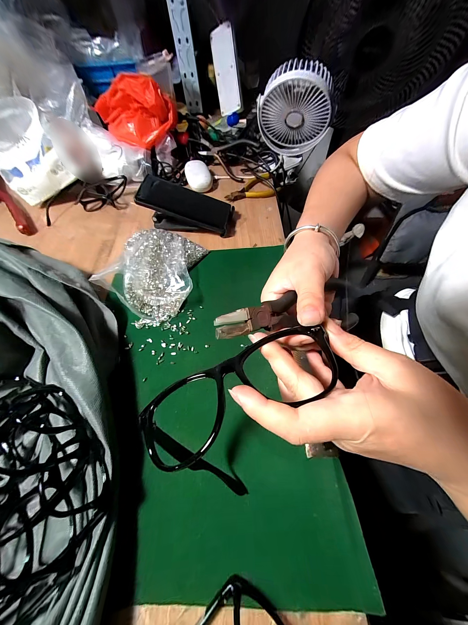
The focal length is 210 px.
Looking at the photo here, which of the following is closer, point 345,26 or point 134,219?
point 134,219

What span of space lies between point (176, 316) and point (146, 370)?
0.087 m

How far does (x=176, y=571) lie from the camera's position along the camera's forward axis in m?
0.195

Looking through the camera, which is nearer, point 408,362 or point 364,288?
point 408,362

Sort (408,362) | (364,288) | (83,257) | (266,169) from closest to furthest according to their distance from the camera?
(408,362), (83,257), (266,169), (364,288)

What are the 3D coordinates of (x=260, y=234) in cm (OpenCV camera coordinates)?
(5.1, -14.8, 40.8)

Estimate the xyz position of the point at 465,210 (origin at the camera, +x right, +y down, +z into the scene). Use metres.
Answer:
(0.201, -0.088, 0.185)

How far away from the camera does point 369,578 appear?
18.2cm

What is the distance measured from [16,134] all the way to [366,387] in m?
0.693

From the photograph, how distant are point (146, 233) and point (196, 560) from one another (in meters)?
0.423

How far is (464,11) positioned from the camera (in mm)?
501

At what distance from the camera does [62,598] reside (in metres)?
0.167

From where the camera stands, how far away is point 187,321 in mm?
322

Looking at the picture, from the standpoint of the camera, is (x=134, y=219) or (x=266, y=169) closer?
(x=134, y=219)

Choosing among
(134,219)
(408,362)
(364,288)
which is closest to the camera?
(408,362)

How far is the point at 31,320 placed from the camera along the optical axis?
0.881ft

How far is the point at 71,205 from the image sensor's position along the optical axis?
1.582 feet

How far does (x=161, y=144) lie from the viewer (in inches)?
19.94

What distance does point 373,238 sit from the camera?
4.046 feet

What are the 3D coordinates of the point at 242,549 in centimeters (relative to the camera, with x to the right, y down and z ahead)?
(0.8, 22.2, 20.1)

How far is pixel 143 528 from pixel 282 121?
2.352 ft

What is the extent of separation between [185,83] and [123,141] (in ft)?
1.063

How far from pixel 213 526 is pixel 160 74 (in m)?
0.916
